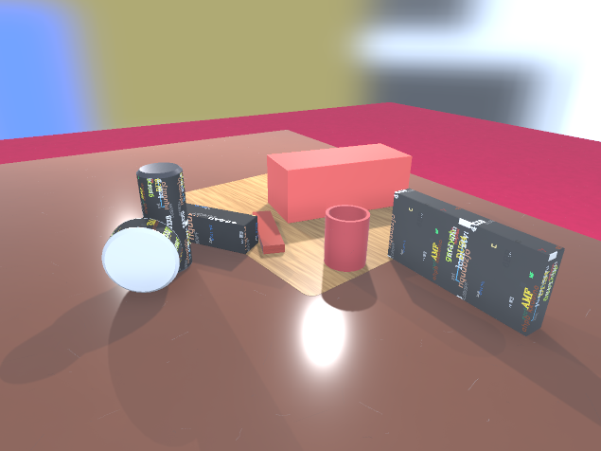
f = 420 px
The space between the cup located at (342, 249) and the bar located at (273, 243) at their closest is 5.7 centimeters.
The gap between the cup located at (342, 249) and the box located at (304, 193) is 11.4 centimeters.
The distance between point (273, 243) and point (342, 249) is 10.6 centimeters.
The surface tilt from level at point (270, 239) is 0°.
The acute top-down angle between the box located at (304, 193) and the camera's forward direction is 67°.
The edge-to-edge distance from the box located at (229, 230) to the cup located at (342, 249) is 10.3 centimeters.
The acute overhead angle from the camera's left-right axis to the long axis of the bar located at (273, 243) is 77°.
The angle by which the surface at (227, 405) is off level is 0°.
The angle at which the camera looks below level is 25°.
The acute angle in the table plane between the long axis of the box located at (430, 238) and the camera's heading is 33°.
